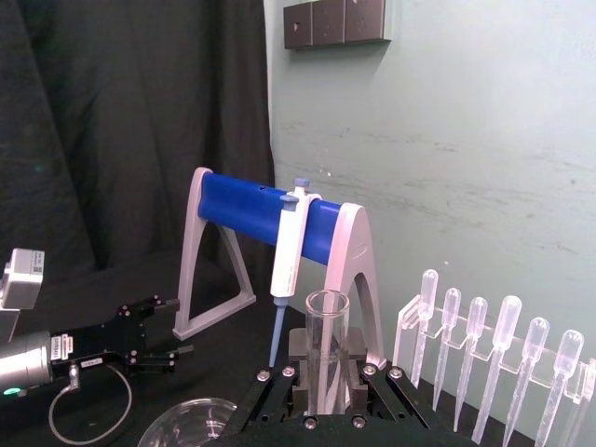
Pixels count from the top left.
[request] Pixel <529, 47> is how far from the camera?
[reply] It's about 56 cm away.
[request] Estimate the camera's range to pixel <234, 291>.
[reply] The camera is 76 cm from pixel <234, 291>.
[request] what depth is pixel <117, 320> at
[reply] It's roughly 46 cm from the lens.
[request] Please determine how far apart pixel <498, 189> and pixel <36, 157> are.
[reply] Roughly 86 cm.
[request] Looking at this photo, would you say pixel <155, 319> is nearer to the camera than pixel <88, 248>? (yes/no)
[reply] yes
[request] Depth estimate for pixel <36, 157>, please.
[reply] Roughly 69 cm from the viewpoint.
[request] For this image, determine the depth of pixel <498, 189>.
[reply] Pixel <498, 189> sits about 66 cm away.
